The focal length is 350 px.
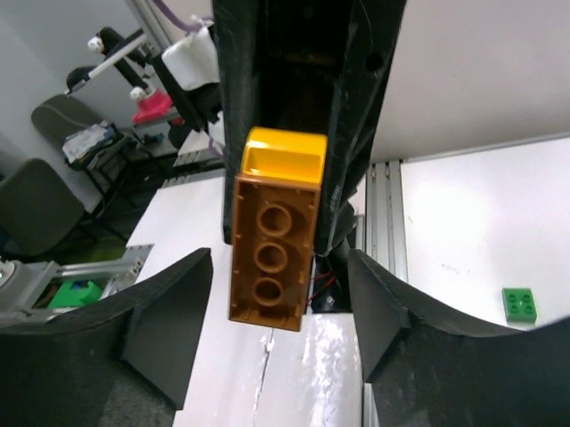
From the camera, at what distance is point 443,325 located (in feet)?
0.232

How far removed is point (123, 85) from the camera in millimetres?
2283

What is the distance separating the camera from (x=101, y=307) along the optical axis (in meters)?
0.084

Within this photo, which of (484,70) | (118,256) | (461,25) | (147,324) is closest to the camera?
(147,324)

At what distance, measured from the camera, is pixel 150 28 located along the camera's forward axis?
64.8cm

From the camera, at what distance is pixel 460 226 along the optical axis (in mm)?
583

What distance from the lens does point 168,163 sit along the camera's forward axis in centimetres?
271.8

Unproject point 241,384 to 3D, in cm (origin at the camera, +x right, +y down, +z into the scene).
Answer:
(-7.8, 26.5, 52.9)

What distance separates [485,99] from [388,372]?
0.720 metres

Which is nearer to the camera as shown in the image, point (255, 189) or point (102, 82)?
point (255, 189)

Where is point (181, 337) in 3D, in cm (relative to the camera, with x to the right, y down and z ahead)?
(-3.5, 3.9, 10.8)

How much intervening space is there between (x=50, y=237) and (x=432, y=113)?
1939mm

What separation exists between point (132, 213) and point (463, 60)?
2.426 metres

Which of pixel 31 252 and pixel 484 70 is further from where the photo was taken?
pixel 31 252

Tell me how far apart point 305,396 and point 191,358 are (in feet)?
1.380

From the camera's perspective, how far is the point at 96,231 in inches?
98.39

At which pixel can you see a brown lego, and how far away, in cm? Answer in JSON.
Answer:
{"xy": [272, 258], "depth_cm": 14.3}

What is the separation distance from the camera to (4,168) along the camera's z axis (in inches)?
85.27
